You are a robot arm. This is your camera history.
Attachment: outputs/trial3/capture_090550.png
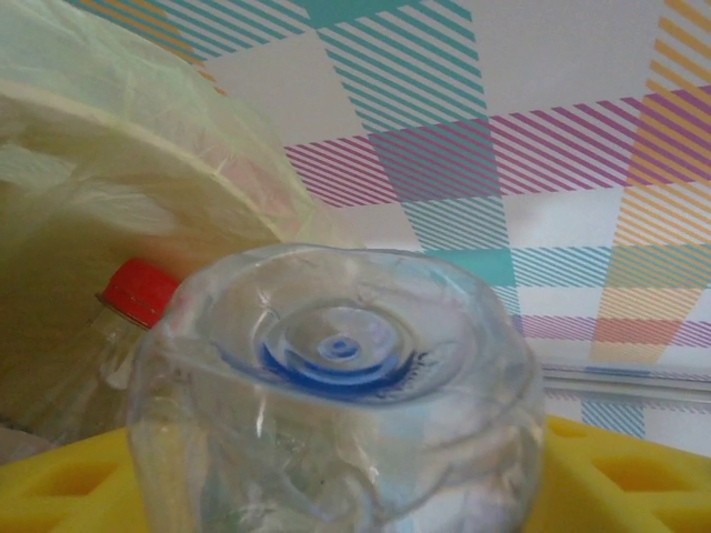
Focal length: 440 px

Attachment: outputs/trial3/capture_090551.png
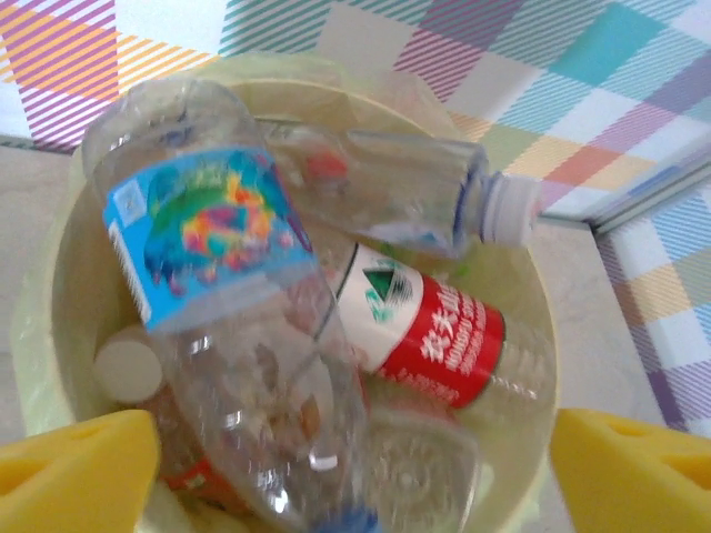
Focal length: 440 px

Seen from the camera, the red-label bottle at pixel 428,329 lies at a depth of 22.0 cm.
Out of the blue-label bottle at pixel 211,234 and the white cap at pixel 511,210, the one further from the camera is the white cap.
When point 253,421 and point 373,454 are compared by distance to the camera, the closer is point 253,421.
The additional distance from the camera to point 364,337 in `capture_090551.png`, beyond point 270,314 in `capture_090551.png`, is 6.7 cm.
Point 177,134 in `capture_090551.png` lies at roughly 15.4 cm from the camera.
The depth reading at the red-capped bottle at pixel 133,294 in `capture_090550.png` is 15.2 cm.
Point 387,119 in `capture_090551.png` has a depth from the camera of 28.3 cm.
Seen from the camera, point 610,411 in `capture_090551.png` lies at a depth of 66.5 cm.
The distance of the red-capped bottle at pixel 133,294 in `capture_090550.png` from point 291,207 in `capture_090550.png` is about 6.6 cm.
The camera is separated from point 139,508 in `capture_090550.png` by 6.5 cm.
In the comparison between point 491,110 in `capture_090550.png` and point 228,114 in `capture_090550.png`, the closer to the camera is point 228,114 in `capture_090550.png`.
